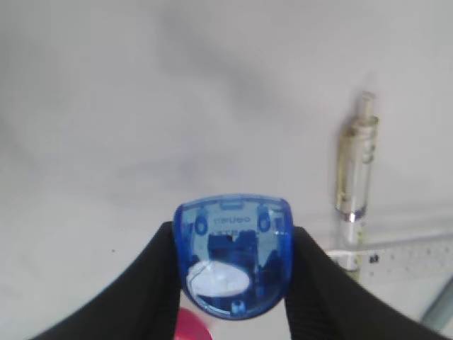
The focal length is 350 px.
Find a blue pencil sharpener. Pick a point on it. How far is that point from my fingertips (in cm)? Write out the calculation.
Where the fingertips would meet: at (233, 250), depth: about 12.0 cm
Blue pencil sharpener: at (233, 239), depth: about 10.0 cm
Ahead = object depth - fingertip depth = 10.0 - 12.0 = -2.0 cm
Right of the fingertips: about 0.0 cm
Down from the fingertips: about -0.9 cm
Straight-line distance = sqrt(ahead^2 + right^2 + down^2) = sqrt((-2.0)^2 + 0.0^2 + (-0.9)^2) = 2.2 cm
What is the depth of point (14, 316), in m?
0.188
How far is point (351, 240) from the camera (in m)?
0.178
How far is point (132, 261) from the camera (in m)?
0.179
